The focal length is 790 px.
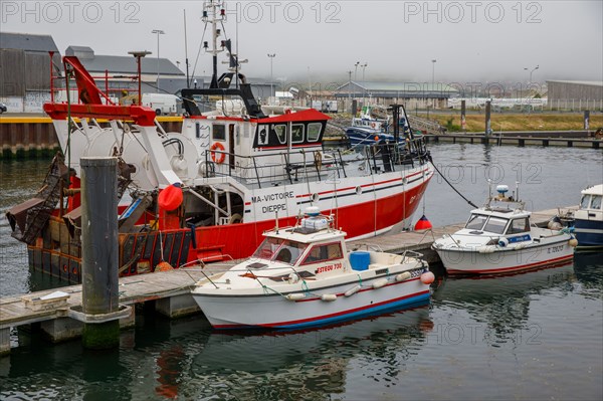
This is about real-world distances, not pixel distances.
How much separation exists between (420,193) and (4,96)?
54908 mm

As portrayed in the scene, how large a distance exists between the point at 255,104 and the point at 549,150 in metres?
54.7

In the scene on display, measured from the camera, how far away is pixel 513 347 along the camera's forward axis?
17906 millimetres

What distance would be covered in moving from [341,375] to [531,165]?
46.7 m

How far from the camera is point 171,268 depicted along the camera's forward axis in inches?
824

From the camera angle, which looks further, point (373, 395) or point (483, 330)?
point (483, 330)

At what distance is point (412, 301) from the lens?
67.7 feet

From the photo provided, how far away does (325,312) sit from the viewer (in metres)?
18.8

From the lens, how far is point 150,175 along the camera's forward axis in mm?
22062

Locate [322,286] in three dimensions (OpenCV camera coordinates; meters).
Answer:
(0.48, 2.01, 18.44)

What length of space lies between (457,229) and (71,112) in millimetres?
13245

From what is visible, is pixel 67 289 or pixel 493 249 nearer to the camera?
pixel 67 289

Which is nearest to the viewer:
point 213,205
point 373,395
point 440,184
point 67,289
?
point 373,395

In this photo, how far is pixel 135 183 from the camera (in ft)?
73.6

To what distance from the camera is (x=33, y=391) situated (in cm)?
1530

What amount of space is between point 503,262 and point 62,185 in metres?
13.2

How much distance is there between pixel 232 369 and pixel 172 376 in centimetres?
125

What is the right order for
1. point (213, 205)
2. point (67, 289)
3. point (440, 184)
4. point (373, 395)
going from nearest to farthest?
point (373, 395) → point (67, 289) → point (213, 205) → point (440, 184)

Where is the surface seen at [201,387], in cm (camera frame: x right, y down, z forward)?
(-198, 370, 1569)

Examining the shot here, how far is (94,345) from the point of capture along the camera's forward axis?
55.3ft

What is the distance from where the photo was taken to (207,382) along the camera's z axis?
52.3 ft

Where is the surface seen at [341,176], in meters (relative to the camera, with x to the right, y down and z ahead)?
(1.32, -0.80, 26.38)

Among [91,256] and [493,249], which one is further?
[493,249]
